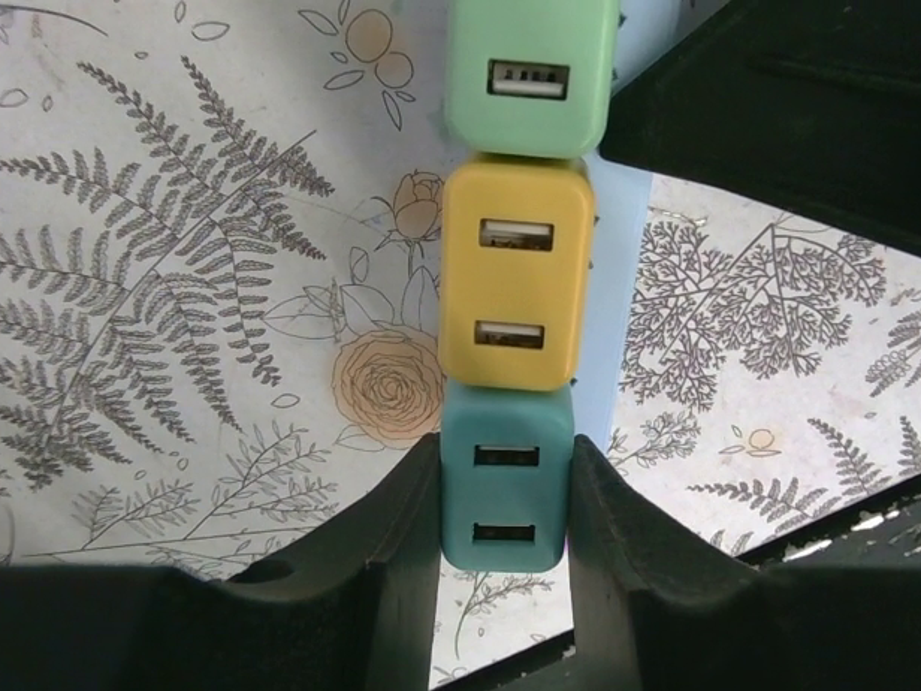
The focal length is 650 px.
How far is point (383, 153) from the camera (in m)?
0.173
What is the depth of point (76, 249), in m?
0.188
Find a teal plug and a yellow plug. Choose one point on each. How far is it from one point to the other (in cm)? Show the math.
Teal plug: at (504, 427), depth: about 12.0 cm
Yellow plug: at (518, 208), depth: about 10.5 cm
Offset in the image plane: about 3.7 cm
Depth offset = 12.0 - 10.5 = 1.5 cm
Total distance = sqrt(offset in the image plane^2 + depth offset^2) = sqrt(3.7^2 + 1.5^2) = 4.0 cm
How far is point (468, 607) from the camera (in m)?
0.236
